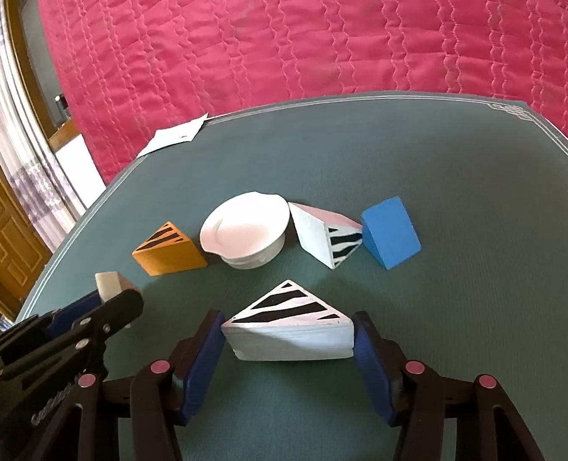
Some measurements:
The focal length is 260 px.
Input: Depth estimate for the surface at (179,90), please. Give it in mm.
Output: 497
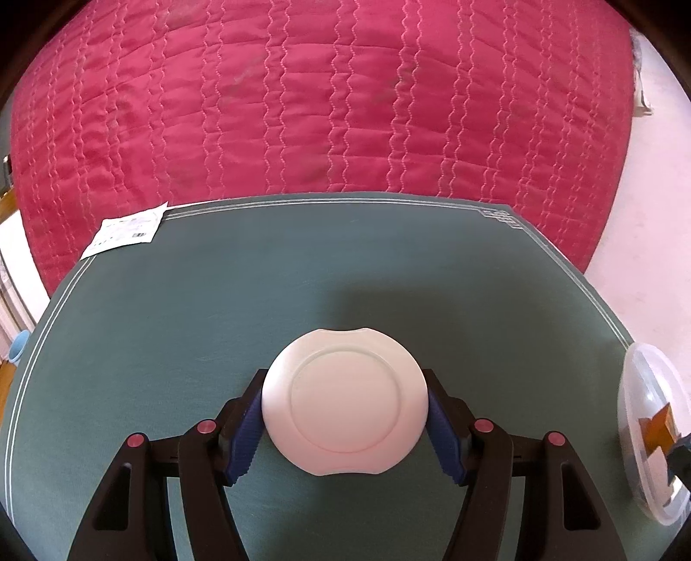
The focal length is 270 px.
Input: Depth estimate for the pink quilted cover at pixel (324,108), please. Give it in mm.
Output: 322
